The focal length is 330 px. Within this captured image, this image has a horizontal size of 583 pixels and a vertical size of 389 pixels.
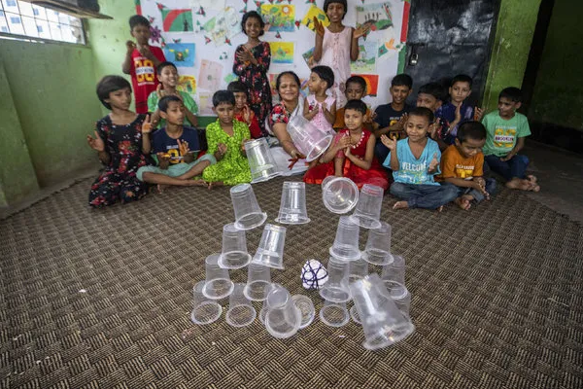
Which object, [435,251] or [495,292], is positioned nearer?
[495,292]

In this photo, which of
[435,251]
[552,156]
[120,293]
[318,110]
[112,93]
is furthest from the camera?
[552,156]

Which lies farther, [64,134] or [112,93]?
[64,134]

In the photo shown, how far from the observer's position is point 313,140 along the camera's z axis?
2742 millimetres

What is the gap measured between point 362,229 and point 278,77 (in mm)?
2094

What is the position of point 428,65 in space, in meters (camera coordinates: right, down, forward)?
(1.60, -1.51, 3.81)

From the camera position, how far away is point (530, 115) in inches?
221

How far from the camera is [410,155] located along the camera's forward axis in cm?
282

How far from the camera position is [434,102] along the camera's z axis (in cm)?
339

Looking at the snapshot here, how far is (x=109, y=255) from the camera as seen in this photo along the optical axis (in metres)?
2.12

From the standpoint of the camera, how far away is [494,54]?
3.72 m

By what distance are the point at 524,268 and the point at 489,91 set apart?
2.68 meters

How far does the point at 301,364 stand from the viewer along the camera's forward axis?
136 centimetres

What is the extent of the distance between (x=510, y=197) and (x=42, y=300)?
3.61 m

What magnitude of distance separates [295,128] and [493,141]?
2.16 metres

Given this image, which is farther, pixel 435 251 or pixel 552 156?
pixel 552 156

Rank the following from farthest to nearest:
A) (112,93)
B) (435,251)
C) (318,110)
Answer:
1. (318,110)
2. (112,93)
3. (435,251)

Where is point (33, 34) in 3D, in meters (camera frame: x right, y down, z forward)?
(-2.58, -1.60, 3.26)

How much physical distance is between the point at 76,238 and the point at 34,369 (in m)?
1.15

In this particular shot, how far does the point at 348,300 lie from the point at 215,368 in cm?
71

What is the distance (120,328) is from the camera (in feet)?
5.04

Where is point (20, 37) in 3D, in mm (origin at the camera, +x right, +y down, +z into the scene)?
(-2520, -1463, 3034)

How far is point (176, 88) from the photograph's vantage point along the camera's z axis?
3913mm
